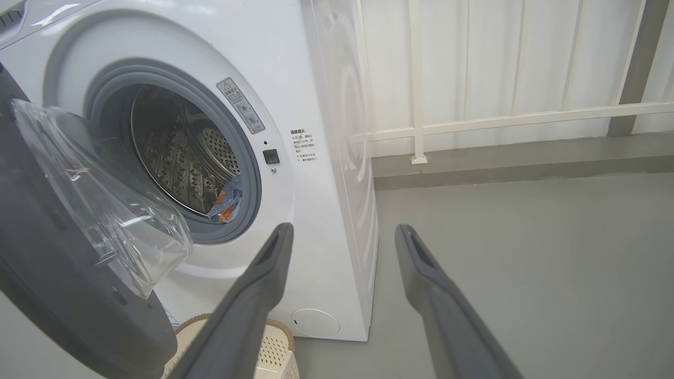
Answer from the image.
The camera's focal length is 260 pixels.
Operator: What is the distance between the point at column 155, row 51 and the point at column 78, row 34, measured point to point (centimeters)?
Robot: 12.5
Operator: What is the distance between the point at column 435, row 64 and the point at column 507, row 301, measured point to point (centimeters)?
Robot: 97.7
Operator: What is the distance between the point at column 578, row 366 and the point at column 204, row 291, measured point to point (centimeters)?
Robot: 78.2
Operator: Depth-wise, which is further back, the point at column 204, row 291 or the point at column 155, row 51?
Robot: point at column 204, row 291
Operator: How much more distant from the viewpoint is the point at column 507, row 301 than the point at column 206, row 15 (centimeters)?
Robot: 31.7
